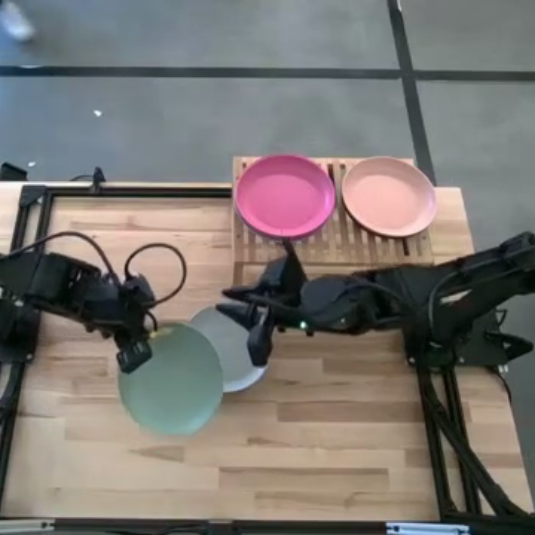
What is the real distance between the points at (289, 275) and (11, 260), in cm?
37.7
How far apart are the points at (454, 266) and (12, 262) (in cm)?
59.3
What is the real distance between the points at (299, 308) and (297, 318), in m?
0.020
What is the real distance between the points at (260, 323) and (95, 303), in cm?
23.0
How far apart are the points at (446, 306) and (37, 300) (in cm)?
72.0
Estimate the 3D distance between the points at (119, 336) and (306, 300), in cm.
31.8
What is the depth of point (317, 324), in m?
0.642
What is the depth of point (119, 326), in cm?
75.8
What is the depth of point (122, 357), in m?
0.745
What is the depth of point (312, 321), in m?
0.642
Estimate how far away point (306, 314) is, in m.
0.640
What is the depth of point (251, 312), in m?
0.650
